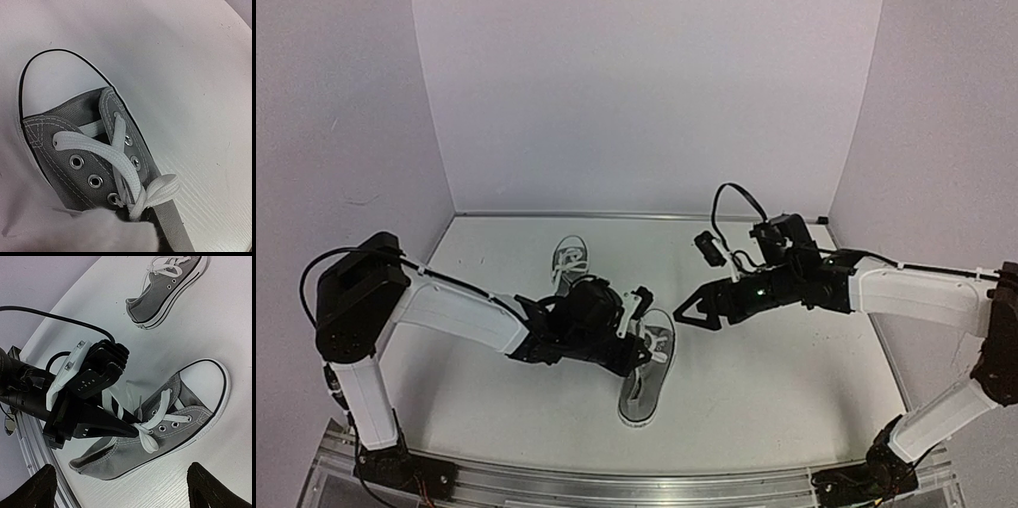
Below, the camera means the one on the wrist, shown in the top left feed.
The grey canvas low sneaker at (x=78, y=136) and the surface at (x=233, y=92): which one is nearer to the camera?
the grey canvas low sneaker at (x=78, y=136)
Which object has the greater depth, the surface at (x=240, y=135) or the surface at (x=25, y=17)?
the surface at (x=240, y=135)
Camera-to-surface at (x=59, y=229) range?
~12.5 centimetres
